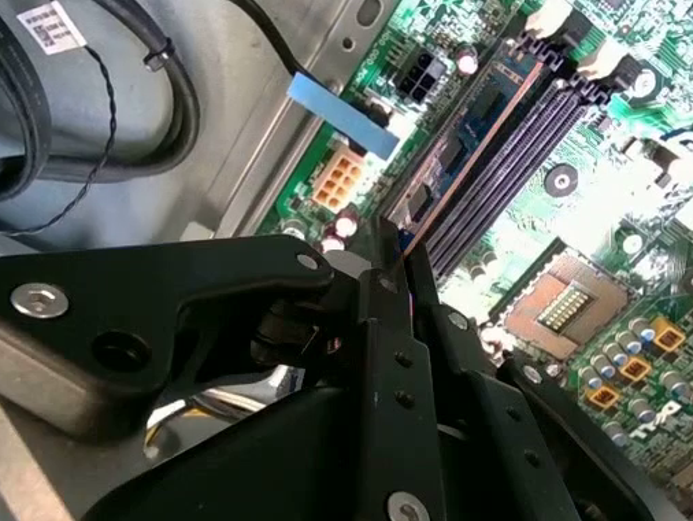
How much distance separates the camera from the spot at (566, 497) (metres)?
Roughly 0.076 metres.

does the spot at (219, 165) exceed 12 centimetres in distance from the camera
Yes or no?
Yes.

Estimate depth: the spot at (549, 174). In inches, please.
Roughly 7.3 inches.

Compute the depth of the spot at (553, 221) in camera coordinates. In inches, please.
Roughly 7.7 inches.

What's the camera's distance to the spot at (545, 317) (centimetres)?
Roughly 21.4 centimetres.

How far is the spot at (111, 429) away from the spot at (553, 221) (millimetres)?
Roughly 168 millimetres.

